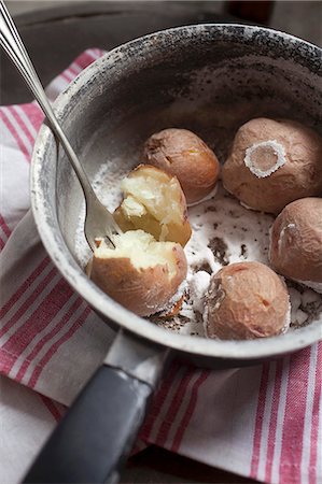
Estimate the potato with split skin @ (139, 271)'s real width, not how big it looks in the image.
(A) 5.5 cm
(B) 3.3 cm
A

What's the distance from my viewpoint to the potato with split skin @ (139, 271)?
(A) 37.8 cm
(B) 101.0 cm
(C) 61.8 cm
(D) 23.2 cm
C

